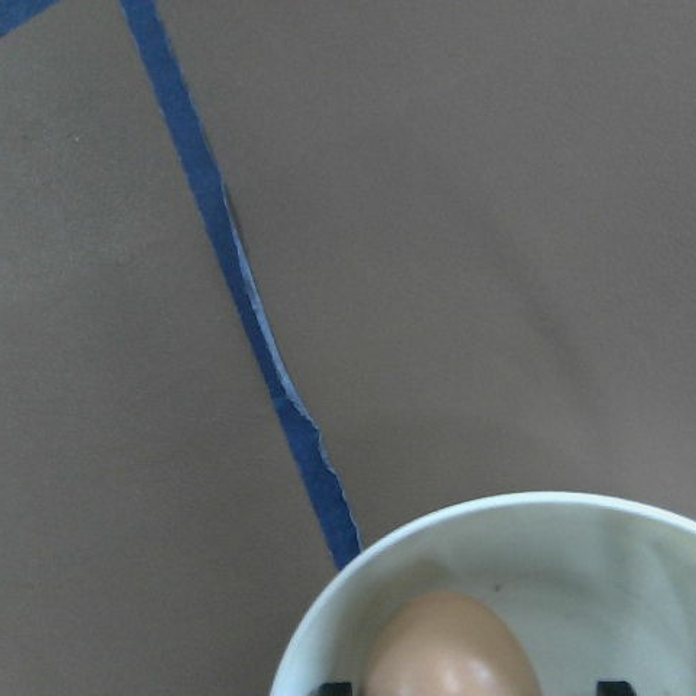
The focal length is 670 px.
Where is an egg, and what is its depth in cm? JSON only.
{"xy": [444, 644], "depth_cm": 15.6}
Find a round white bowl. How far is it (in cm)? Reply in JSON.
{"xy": [615, 587], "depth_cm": 16.6}
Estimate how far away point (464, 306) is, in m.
0.176
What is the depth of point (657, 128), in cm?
16.4
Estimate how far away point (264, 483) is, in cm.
19.0
